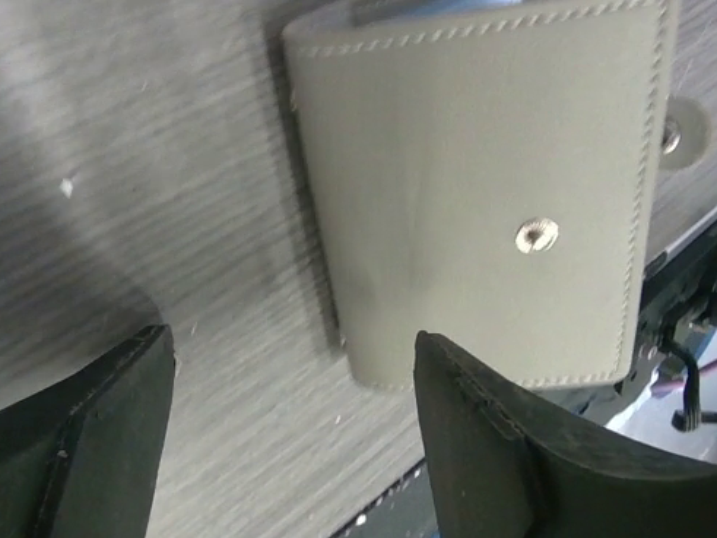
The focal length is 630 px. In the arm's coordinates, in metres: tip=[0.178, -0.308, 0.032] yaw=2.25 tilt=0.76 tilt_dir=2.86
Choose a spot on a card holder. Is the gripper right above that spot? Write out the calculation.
Card holder: pixel (481, 113)
Spot straight below the gripper: (241, 307)
Gap right in the picture ≈ 0.035 m
Gap up in the picture ≈ 0.053 m
Picture right, in the arm's axes = (cos(yaw), sin(yaw)) = (cos(2.25), sin(2.25)) = (-0.628, 0.778)
Picture up, in the arm's axes = (-sin(yaw), cos(yaw)) = (-0.778, -0.628)
Move = gap right × picture right + gap up × picture up = 0.035 × (-0.628, 0.778) + 0.053 × (-0.778, -0.628) = (-0.063, -0.006) m
Target = tip + move = (0.178, -0.308) + (-0.063, -0.006) = (0.115, -0.314) m
Length of the move = √((-0.063)² + (-0.006)²) = 0.063 m
Lined up (within 0.02 m)? 0.063 ≥ 0.02, so no
